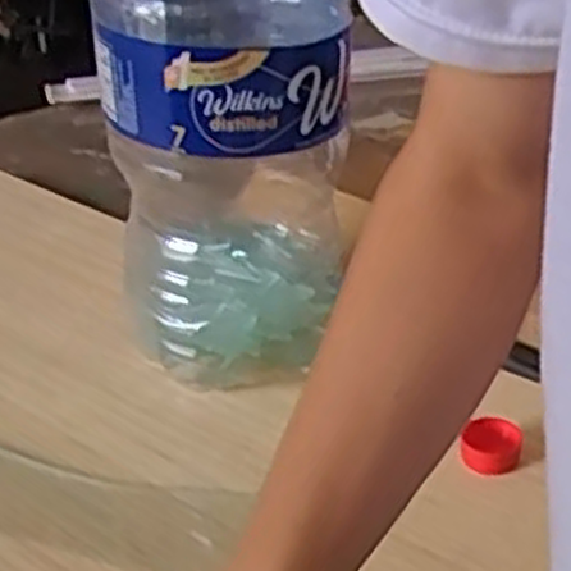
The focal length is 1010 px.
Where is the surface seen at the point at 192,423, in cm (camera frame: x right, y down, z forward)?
(-6.5, 9.8, 72.6)

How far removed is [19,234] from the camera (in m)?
1.010

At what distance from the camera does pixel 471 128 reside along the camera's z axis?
39.7 centimetres

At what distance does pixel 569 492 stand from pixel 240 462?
36.6 cm

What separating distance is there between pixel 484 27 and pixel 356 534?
0.210 metres

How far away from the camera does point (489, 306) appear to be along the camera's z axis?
43.3 centimetres

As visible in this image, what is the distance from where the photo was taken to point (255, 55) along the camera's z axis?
0.602 metres

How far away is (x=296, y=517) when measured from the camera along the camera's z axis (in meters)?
0.410

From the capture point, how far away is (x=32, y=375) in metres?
0.784

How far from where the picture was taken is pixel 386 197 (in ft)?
1.449

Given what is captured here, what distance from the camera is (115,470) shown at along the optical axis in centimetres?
69.3

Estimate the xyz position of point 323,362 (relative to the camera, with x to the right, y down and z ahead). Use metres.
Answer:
(0.017, 0.034, 0.439)

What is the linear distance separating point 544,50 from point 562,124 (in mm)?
85

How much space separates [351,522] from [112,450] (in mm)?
331

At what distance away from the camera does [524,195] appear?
424 mm

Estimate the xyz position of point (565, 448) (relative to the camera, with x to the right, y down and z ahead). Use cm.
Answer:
(9.4, 5.5, 33.1)
